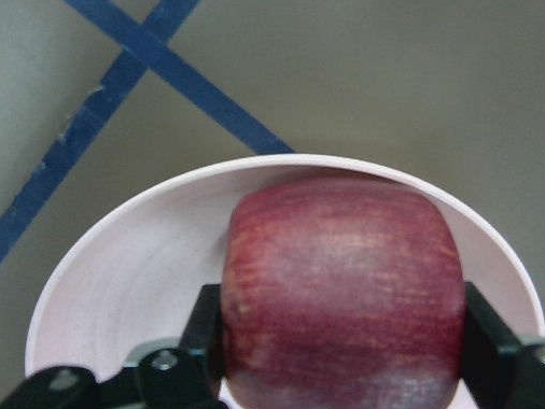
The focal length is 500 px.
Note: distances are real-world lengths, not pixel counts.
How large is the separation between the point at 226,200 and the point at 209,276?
1.37 inches

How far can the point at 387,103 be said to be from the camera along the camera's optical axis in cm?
16.8

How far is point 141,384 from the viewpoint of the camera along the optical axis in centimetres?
10.2

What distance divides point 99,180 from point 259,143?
5.8 cm

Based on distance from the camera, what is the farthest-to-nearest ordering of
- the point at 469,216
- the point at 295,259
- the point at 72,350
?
the point at 72,350 > the point at 469,216 > the point at 295,259

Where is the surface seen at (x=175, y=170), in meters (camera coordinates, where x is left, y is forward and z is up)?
(0.034, 0.179, 0.012)

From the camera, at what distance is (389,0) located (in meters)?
0.155

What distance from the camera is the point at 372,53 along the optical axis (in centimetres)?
16.2

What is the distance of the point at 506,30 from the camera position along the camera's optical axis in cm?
15.8

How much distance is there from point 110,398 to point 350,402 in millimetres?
55

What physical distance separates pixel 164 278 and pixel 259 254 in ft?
0.212

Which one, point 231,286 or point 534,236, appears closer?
point 231,286

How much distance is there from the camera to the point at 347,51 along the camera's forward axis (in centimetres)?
16.1

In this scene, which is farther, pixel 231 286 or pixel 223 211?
pixel 223 211

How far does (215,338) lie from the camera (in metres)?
0.130

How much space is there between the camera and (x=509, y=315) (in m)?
0.183

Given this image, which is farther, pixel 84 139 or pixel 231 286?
pixel 84 139

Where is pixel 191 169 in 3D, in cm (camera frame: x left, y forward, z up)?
(2.9, 17.9, 1.2)

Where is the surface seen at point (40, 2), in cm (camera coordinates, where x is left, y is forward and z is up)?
(7.1, 15.7, 6.2)

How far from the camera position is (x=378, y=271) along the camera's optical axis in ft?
0.408

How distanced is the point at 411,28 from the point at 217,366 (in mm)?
118

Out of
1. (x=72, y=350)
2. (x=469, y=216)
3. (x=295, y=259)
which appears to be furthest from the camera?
(x=72, y=350)

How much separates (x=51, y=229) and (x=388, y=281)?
0.420 ft
